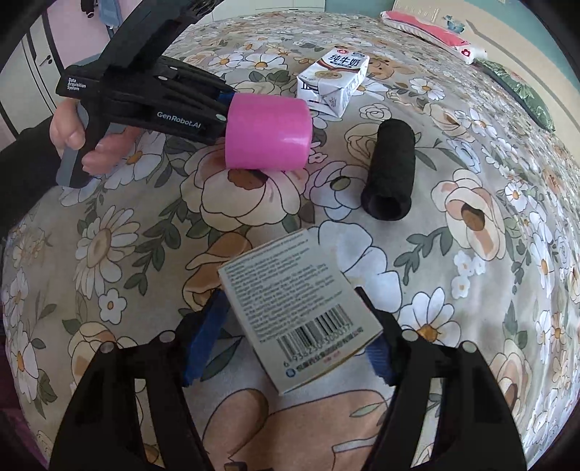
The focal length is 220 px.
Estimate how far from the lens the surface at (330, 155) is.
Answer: 17 cm
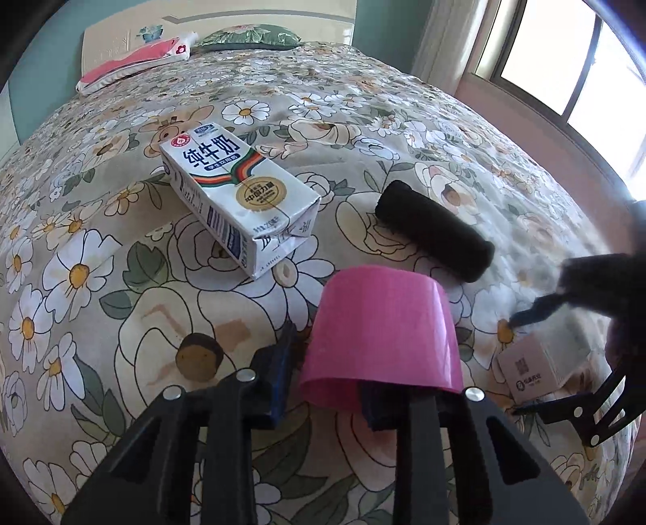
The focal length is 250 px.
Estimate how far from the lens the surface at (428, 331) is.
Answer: 8 cm
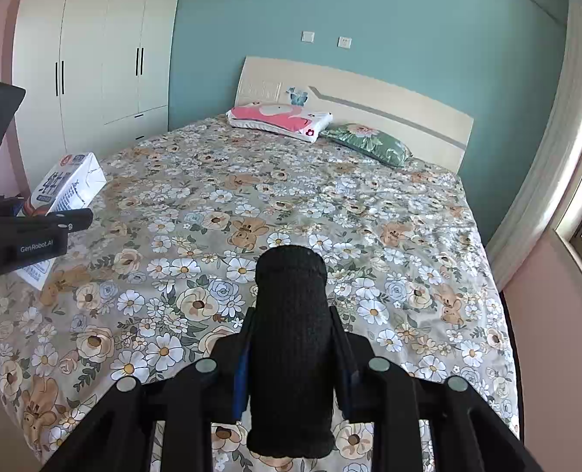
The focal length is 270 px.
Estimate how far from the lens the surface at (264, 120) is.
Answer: 158 cm
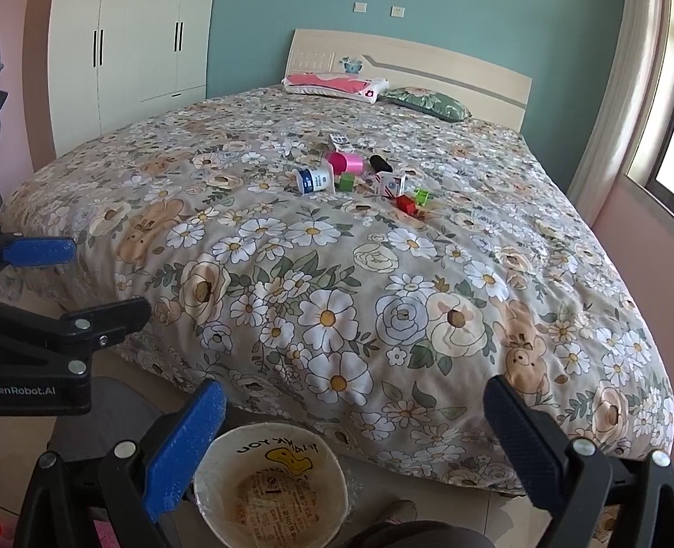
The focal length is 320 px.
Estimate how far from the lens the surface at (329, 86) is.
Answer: 179 cm
